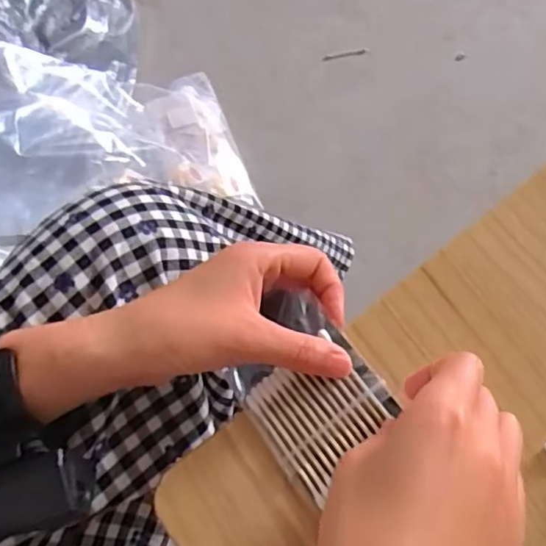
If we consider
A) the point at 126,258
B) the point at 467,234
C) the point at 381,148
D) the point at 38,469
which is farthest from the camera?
the point at 381,148

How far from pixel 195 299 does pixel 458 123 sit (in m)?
0.716

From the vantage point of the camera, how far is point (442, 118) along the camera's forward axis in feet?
2.933

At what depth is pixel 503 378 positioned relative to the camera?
0.297 m

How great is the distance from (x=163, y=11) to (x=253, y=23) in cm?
16.5

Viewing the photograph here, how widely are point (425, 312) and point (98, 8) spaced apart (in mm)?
838

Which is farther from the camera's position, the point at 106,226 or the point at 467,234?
the point at 106,226

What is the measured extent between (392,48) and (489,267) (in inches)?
29.91

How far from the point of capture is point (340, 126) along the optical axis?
927 millimetres

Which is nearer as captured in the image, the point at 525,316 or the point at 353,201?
the point at 525,316

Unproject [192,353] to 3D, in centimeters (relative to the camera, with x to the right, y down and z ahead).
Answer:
(-3.6, 3.8, 29.5)

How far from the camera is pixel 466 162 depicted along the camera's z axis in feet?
2.835

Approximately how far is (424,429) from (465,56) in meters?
0.893

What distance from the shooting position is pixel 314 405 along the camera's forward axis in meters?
0.309

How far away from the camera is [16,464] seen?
0.297 metres

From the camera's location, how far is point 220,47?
107.1 cm

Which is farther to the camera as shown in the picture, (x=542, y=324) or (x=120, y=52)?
(x=120, y=52)

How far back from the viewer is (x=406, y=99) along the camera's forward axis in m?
0.919

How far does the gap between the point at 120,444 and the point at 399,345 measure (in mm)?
168

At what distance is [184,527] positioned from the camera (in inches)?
12.13

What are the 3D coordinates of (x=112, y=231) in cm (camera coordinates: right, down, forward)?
(-8.9, -2.5, 36.2)

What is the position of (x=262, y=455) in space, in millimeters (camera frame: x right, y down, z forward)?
(-3, 94, 311)

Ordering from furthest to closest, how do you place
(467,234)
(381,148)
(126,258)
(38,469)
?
(381,148)
(126,258)
(467,234)
(38,469)
